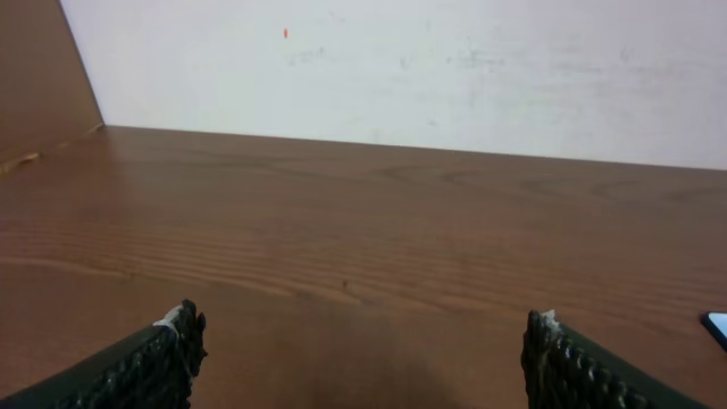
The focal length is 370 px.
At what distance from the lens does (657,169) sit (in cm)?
56.7

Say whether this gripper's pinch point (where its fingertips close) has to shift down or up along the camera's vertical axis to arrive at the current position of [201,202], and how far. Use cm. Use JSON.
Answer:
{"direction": "up", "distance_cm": 3.6}

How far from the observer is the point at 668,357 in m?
0.284

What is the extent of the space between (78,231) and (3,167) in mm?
220

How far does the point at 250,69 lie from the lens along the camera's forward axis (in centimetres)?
58.9

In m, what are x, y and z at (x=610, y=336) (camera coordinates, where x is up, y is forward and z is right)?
(-0.108, 0.298, 0.199)

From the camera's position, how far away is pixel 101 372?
0.066m

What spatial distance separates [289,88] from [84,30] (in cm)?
34.1

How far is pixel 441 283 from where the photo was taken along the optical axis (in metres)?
0.346

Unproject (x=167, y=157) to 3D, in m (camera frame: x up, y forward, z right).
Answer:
(0.073, 0.562, -0.304)

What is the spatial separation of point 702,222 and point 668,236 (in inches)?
2.81

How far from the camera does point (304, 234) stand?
40.5 centimetres

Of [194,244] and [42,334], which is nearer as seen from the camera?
[42,334]

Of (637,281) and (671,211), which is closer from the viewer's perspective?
(637,281)

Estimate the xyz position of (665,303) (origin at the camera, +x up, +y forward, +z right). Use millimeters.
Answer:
(-90, 331, 271)

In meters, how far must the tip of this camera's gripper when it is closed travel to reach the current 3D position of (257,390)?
0.198

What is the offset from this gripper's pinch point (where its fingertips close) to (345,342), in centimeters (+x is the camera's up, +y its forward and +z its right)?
(-7.4, 19.3, -1.5)

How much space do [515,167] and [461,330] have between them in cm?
34.0

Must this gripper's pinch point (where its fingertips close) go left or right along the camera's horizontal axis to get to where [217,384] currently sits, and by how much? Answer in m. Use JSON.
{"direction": "left", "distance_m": 0.103}

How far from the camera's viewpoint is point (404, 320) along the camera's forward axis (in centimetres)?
30.7

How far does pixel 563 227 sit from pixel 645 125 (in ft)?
0.906

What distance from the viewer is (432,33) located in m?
0.528

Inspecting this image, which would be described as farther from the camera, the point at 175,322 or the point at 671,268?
the point at 671,268

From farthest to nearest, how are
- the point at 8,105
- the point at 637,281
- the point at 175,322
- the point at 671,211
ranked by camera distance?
the point at 8,105 > the point at 671,211 > the point at 637,281 > the point at 175,322

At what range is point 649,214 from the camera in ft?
1.502

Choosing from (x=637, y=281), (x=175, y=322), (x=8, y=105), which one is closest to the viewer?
(x=175, y=322)

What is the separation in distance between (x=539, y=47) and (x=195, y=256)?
0.520m
